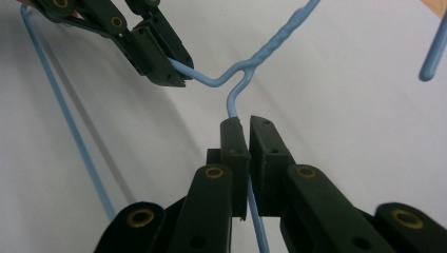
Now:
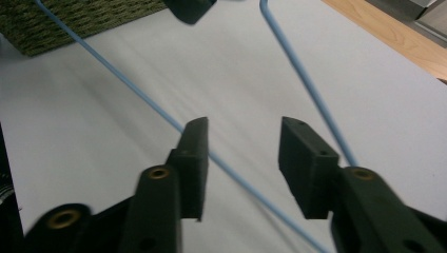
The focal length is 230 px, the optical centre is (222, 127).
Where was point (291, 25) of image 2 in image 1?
out of view
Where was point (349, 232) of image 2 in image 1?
on the gripper
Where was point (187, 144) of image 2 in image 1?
on the gripper
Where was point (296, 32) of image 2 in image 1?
out of view
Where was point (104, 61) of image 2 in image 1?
out of view
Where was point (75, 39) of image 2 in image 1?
out of view
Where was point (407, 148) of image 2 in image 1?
[445, 157]
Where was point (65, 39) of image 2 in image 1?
out of view
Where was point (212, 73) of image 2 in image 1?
[189, 22]
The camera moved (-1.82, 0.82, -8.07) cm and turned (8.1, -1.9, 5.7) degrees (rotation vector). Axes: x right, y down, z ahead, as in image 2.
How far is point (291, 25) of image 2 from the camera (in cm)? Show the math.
In image 1: out of view, so can't triangulate
Estimated depth ≈ 35.5 cm
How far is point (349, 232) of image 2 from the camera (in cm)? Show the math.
In image 1: it moves with the camera, so can't triangulate
Estimated depth ≈ 6.6 cm
